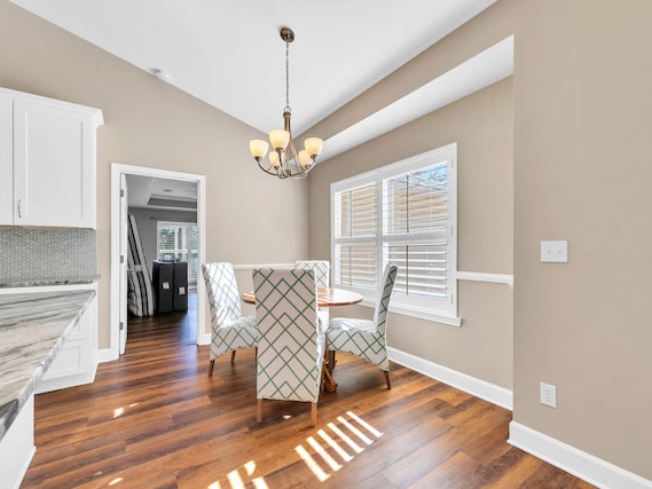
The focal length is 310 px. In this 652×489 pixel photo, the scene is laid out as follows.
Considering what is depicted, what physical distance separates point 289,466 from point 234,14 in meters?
3.07

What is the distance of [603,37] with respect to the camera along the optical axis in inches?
62.0

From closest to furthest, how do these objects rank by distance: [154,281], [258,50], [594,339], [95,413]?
[594,339] → [95,413] → [258,50] → [154,281]

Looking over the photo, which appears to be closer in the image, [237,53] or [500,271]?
[500,271]

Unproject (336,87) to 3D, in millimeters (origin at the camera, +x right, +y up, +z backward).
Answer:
(95, 1529, -3009)

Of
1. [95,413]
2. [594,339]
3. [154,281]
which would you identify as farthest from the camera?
[154,281]

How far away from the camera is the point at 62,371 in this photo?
244 cm

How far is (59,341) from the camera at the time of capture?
69 cm

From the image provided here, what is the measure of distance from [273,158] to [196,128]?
5.72 feet

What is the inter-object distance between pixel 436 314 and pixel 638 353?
1.38 metres

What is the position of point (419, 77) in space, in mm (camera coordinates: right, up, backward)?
(716, 1283, -2390)

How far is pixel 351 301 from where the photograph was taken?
2.54 metres

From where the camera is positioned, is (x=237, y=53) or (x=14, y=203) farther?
(x=237, y=53)

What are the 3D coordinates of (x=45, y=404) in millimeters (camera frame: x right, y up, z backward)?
(-2076, -1184, -2209)

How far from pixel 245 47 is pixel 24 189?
2.13 metres

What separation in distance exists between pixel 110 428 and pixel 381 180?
10.2 feet

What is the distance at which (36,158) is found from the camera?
2.39 metres

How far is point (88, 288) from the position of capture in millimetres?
2565

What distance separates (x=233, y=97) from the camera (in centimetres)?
349

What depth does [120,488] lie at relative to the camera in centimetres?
146

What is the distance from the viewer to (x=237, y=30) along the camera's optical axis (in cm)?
250

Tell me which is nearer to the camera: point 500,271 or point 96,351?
point 500,271

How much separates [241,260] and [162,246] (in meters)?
5.33
